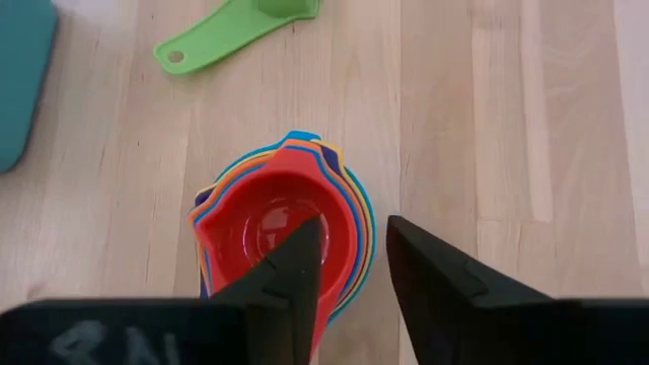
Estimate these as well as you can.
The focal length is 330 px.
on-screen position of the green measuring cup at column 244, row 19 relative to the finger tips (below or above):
above
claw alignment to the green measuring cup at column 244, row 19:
64 millimeters to the left, 81 millimeters up
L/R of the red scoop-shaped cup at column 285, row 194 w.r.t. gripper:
left
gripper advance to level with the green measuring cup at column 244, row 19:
155 millimeters
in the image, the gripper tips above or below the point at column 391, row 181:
below
